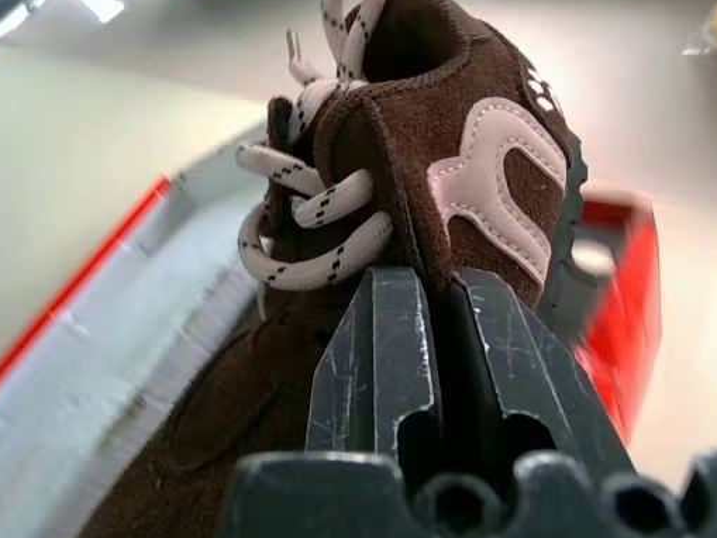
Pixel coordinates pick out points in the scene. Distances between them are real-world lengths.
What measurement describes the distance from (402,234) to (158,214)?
268 mm

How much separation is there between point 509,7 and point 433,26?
309 mm

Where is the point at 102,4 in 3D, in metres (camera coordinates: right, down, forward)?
(-0.261, -0.270, 0.570)

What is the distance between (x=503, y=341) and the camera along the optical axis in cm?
7.1

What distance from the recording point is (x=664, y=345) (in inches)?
8.95

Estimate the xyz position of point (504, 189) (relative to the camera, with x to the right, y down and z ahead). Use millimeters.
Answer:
(32, -18, 121)

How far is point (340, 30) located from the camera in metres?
0.134

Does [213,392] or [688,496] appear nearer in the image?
[688,496]

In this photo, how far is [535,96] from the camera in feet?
0.444

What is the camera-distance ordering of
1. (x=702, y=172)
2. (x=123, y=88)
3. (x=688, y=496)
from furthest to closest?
(x=123, y=88), (x=702, y=172), (x=688, y=496)

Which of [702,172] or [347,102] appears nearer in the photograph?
[347,102]

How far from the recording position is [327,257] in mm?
105

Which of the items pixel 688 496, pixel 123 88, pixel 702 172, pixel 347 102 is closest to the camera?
pixel 688 496

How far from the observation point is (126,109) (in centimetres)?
44.9

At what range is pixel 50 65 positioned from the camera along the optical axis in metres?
0.524

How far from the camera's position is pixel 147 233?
325 millimetres

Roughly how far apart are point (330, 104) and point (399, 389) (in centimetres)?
7.1

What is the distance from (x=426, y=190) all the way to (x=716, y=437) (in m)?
0.179

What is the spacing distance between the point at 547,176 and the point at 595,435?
0.272ft

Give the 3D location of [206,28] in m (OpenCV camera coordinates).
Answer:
(-0.134, -0.212, 0.490)

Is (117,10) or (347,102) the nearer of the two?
(347,102)

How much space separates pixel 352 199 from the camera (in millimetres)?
105

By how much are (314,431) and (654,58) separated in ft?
1.171
